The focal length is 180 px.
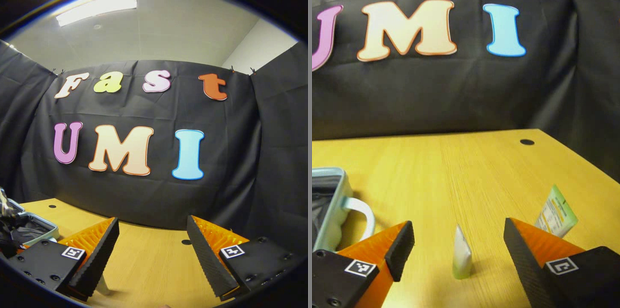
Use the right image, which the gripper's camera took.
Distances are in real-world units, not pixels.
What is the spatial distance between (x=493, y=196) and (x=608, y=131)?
60.8cm

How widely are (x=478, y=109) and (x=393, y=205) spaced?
508 mm

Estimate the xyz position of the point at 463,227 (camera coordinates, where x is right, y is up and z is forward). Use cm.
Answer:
(-0.4, -13.8, 27.8)

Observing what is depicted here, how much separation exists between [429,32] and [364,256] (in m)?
0.67

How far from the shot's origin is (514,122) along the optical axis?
730 mm

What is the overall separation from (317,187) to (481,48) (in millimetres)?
688

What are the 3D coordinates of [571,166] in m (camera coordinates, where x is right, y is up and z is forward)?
(0.306, -0.046, 0.460)

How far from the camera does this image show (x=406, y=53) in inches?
19.69

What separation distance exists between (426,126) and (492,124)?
0.26 m

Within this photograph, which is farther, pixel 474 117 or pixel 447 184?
pixel 474 117

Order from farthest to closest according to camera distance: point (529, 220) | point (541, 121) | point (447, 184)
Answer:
1. point (541, 121)
2. point (447, 184)
3. point (529, 220)

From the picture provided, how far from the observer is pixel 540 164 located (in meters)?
0.48

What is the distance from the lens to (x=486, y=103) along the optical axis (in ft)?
2.18

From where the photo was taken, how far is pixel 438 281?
17.9cm

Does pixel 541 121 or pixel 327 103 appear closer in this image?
pixel 327 103

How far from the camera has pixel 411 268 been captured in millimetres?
196

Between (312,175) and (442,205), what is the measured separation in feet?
0.97

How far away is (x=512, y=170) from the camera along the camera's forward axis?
1.471 ft

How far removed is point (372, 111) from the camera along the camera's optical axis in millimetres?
590

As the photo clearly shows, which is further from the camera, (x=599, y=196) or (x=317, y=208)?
(x=599, y=196)

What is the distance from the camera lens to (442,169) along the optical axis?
45.1 cm

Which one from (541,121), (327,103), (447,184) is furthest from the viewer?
(541,121)

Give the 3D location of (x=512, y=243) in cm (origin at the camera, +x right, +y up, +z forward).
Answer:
(3.6, -7.8, 12.0)
